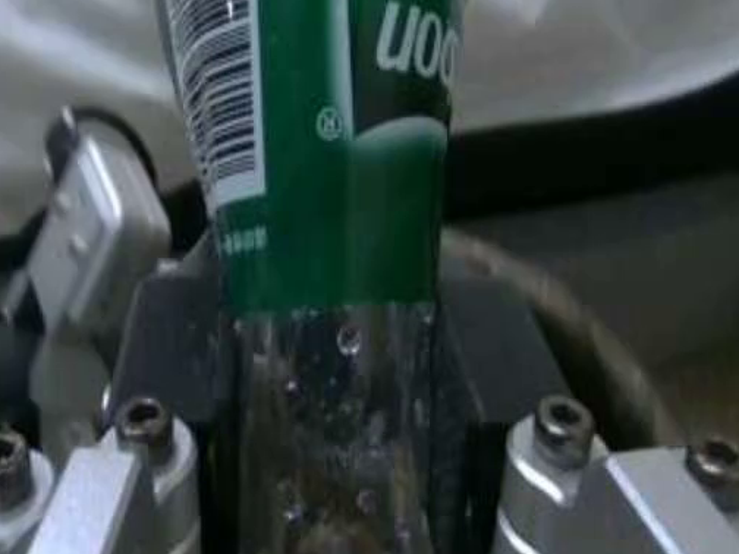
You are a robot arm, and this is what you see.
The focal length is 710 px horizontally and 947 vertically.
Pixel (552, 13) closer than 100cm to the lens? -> Yes
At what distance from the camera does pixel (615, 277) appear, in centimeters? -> ~77.1cm
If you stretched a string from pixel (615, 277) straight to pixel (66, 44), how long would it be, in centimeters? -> ~56.4cm
